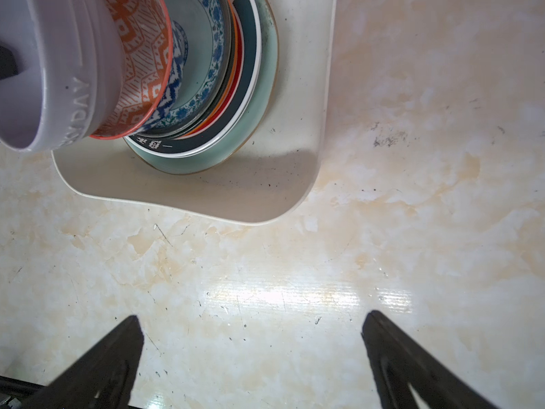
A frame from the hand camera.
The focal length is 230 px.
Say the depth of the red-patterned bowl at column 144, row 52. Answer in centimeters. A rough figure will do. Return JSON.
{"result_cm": 14}
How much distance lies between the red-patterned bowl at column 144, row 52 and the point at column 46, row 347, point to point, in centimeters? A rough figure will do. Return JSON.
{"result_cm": 47}
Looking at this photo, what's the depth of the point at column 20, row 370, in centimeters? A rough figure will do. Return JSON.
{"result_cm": 37}
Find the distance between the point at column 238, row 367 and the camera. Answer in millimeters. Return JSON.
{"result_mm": 271}
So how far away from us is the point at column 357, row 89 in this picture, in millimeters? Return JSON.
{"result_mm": 212}
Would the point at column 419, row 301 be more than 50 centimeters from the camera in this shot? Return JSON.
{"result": false}
